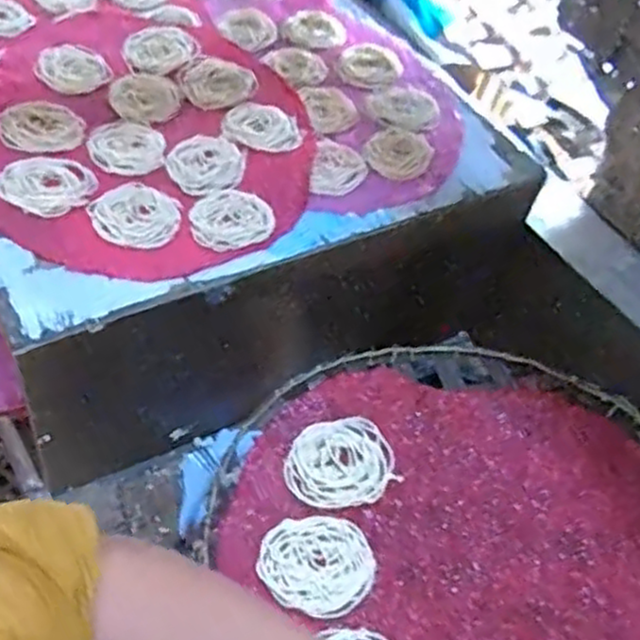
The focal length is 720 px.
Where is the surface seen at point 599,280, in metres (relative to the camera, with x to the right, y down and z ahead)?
(0.309, -0.041, 0.849)

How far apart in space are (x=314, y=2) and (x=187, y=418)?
520mm

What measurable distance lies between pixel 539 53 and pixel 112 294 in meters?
0.865

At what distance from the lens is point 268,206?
0.627m

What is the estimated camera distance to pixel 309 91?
0.748m

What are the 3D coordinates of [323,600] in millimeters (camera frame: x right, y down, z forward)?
(2, 178, 444)

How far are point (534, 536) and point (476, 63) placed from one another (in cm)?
80.9

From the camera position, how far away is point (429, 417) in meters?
0.555

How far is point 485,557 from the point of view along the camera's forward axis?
1.612 ft

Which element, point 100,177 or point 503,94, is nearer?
point 100,177

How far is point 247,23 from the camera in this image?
805mm

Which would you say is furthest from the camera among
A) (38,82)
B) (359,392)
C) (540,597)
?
(38,82)

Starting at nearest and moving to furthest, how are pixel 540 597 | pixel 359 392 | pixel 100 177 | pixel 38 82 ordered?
pixel 540 597
pixel 359 392
pixel 100 177
pixel 38 82

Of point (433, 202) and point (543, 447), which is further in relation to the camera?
point (433, 202)

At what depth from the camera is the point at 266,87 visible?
0.740 meters

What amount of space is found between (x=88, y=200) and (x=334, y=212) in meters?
0.213

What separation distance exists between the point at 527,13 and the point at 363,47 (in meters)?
0.464

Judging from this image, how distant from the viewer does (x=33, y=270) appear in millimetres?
540

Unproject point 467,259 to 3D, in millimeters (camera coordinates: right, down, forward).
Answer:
(141, -57, 724)

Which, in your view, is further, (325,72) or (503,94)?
(503,94)

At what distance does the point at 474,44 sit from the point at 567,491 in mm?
790

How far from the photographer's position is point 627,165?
89.8 centimetres

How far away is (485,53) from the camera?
1.119m
